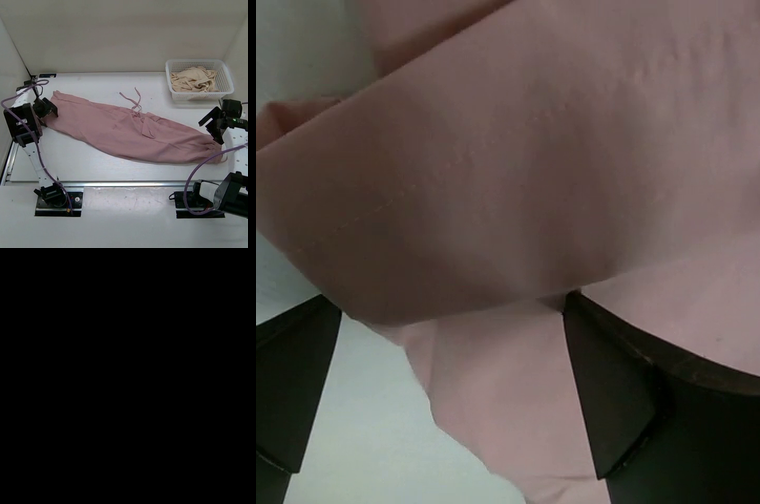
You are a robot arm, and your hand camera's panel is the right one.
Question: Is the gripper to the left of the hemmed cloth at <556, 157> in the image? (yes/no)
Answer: yes

